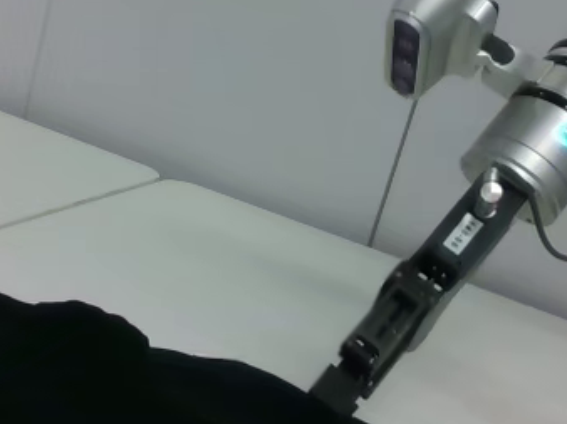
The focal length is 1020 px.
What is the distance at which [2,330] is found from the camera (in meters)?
0.545

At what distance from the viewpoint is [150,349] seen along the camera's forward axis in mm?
579

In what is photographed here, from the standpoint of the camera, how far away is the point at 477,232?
562 mm

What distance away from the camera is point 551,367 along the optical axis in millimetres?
786

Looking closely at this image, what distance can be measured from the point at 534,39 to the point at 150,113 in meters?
0.365

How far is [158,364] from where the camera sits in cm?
56.3

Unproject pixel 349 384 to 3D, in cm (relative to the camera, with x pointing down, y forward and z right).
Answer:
(9.5, 57.1, 3.6)

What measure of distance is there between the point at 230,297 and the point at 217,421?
20.3cm

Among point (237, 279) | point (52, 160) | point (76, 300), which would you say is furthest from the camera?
point (52, 160)

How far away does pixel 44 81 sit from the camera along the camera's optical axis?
40.63 inches

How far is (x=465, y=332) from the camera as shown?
0.801 metres

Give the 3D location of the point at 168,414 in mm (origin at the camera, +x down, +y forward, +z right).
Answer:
(102, 511, -57)

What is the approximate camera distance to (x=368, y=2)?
36.62 inches

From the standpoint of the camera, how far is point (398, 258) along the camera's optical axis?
943 mm

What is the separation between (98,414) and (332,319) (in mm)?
276

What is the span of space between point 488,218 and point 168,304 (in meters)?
0.222

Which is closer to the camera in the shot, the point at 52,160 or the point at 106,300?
the point at 106,300

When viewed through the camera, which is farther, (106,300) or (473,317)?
(473,317)

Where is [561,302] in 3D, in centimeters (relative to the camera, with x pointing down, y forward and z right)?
(7.9, 93.8, 24.2)

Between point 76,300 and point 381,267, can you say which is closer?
point 76,300

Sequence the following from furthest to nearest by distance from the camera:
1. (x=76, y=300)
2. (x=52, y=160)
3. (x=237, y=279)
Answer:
(x=52, y=160) > (x=237, y=279) > (x=76, y=300)

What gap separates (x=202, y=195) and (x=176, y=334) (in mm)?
343

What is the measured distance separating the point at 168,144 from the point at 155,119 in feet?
0.094
